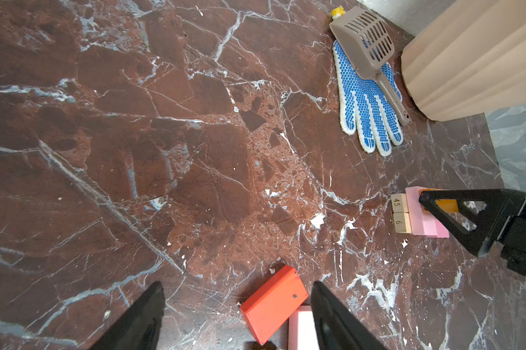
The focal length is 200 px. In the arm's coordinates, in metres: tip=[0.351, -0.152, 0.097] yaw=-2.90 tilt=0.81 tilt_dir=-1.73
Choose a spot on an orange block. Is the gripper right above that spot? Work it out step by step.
Orange block: at (269, 307)
Where the gripper would land: (195, 267)
Gap right in the picture ≈ 0.064 m
Gap up in the picture ≈ -0.031 m
Picture right, in the arm's axes = (cos(yaw), sin(yaw)) = (cos(-2.90), sin(-2.90)) = (-0.971, -0.239)
Picture up, in the arm's axes = (-sin(yaw), cos(yaw)) = (0.239, -0.971)
Move = gap right × picture right + gap up × picture up = 0.064 × (-0.971, -0.239) + (-0.031) × (0.239, -0.971) = (-0.070, 0.015) m
Target = tip + move = (0.351, -0.152) + (-0.070, 0.015) = (0.281, -0.137) m
Length of the move = √((-0.070)² + 0.015²) = 0.072 m
Lined up (within 0.02 m)? 0.072 ≥ 0.02, so no
